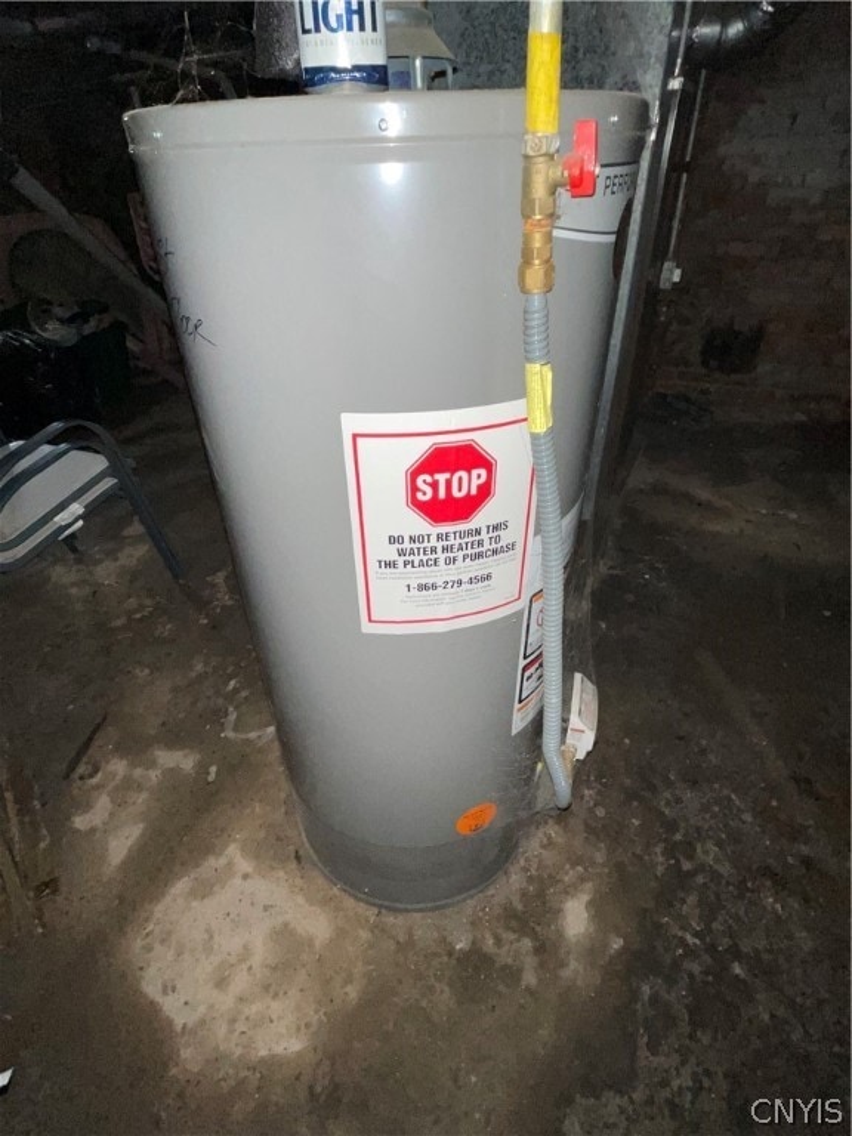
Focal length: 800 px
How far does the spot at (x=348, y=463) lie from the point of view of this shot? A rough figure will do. Roughly 101 cm.
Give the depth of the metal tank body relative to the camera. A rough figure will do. About 93 cm from the camera.
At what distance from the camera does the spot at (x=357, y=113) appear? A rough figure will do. 82 cm.
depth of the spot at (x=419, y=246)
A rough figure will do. Estimated at 88 cm.
